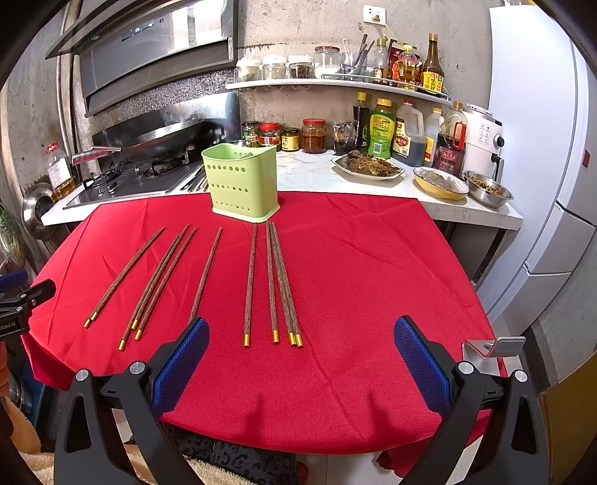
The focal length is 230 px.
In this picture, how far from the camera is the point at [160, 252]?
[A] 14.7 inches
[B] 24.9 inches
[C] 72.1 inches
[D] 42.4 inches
A
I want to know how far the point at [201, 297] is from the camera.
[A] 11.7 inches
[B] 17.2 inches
A
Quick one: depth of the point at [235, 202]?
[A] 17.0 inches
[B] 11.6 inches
A
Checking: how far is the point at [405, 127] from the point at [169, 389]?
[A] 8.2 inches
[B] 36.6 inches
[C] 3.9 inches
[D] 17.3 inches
B
